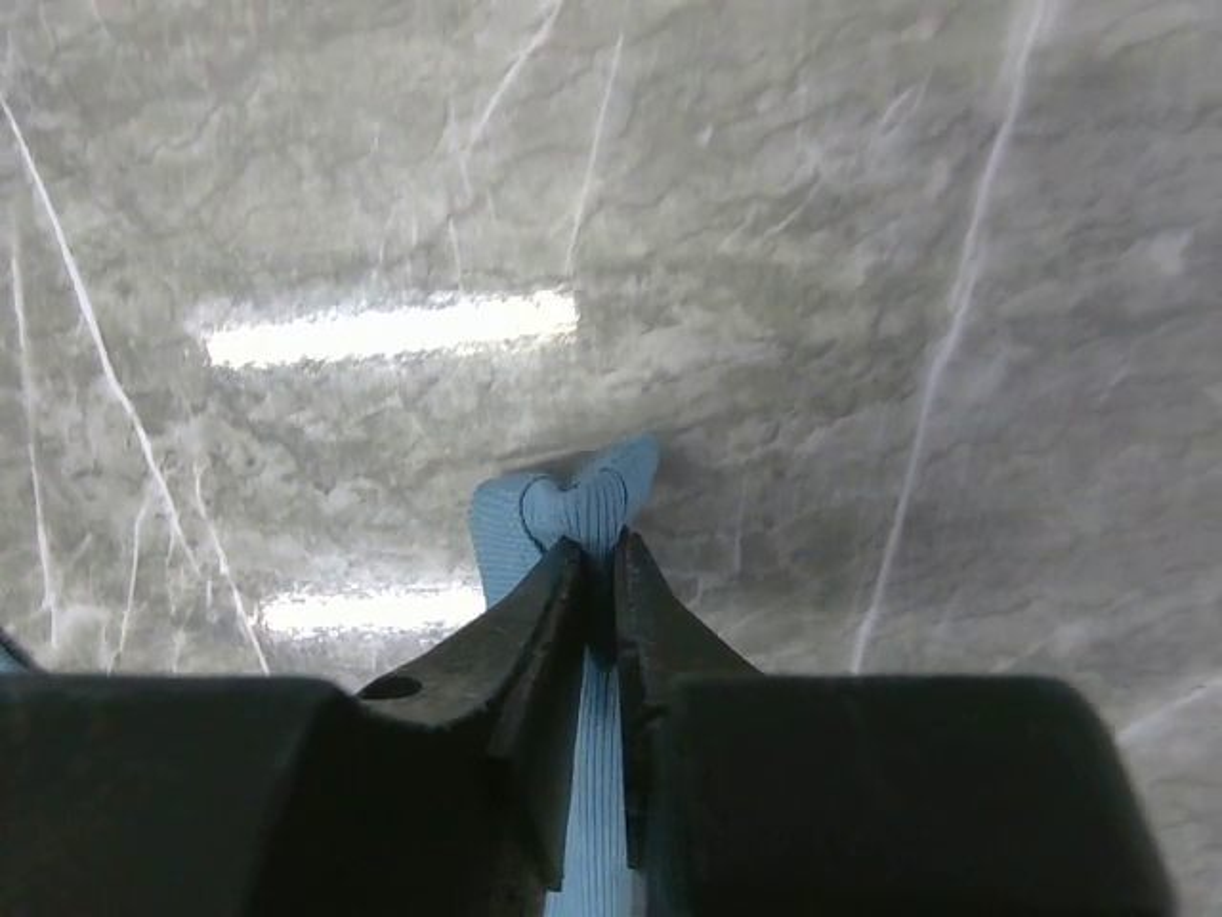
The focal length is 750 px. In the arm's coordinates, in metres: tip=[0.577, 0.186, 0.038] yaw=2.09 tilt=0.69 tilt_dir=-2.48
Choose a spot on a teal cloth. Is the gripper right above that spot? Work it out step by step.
Teal cloth: at (524, 514)
Going straight down, the gripper lands at: (599, 548)
Gap right in the image ≈ -0.017 m
Gap up in the image ≈ 0.005 m
Image right, in the arm's axes = (cos(yaw), sin(yaw)) = (cos(2.09), sin(2.09)) = (-0.496, 0.868)
Image up, in the arm's axes = (-sin(yaw), cos(yaw)) = (-0.868, -0.496)
Move = gap right · image right + gap up · image up = -0.017 · (-0.496, 0.868) + 0.005 · (-0.868, -0.496) = (0.004, -0.017) m
Goal = tip + move = (0.577, 0.186) + (0.004, -0.017) = (0.581, 0.169) m
Distance to move = √(0.004² + (-0.017)²) = 0.017 m
Lined up (within 0.02 m)? 0.017 < 0.02, so yes
